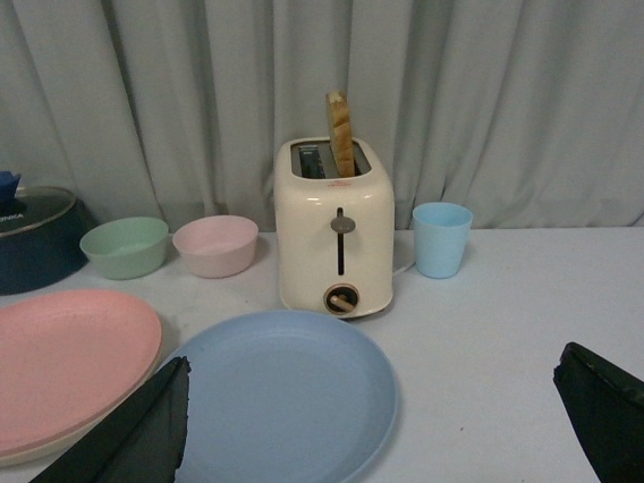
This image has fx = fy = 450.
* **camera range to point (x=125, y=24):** 560 mm
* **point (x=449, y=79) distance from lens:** 584 mm
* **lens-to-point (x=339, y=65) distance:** 582 mm
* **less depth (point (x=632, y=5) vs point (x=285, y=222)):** Point (x=285, y=222)
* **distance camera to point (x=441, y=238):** 572 mm
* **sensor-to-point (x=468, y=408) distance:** 411 mm
